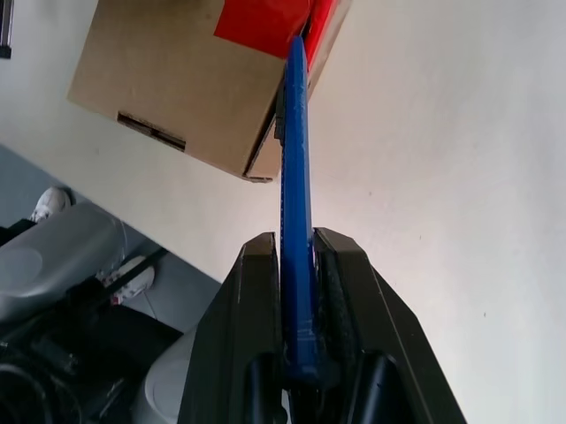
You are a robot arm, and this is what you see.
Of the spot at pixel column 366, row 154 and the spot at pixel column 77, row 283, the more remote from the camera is the spot at pixel column 77, row 283.
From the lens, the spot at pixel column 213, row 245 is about 22.9 cm away.
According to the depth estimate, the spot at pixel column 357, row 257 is 7.5 cm from the camera.
